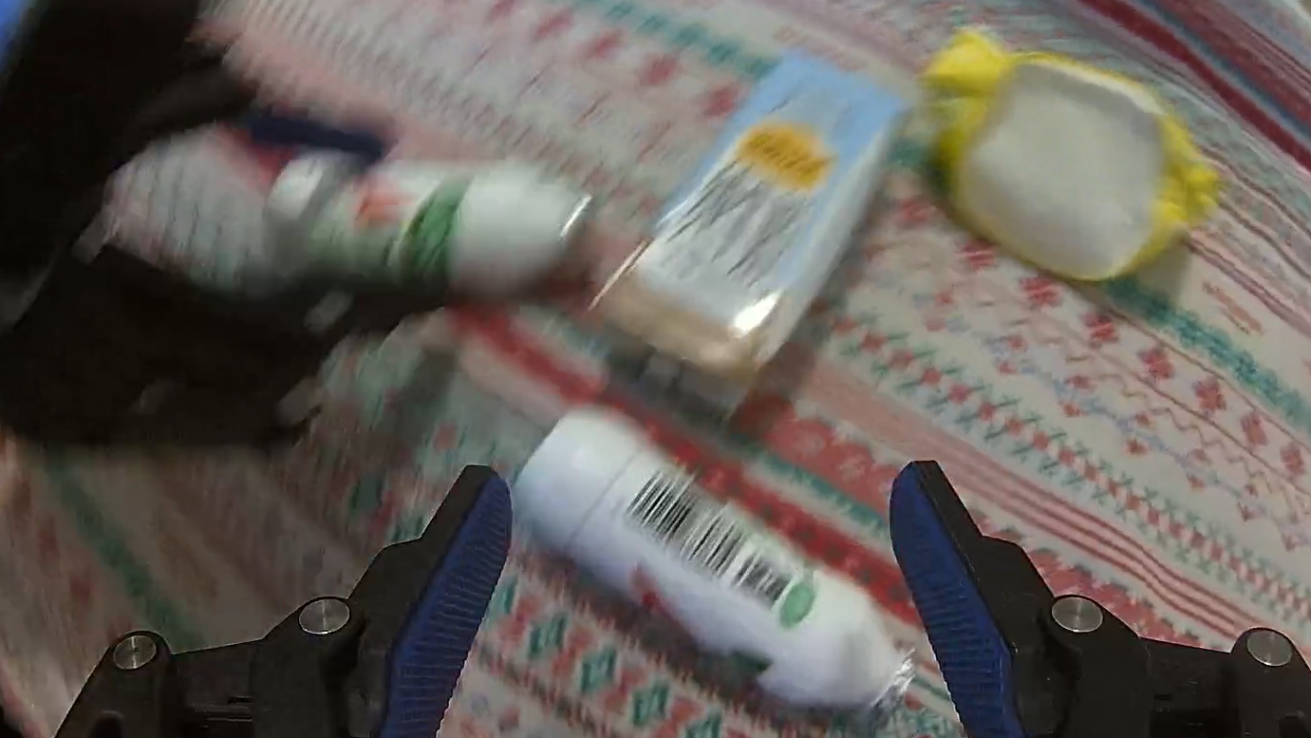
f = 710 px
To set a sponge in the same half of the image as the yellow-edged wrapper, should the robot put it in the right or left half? right
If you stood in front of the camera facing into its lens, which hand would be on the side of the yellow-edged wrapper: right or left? left
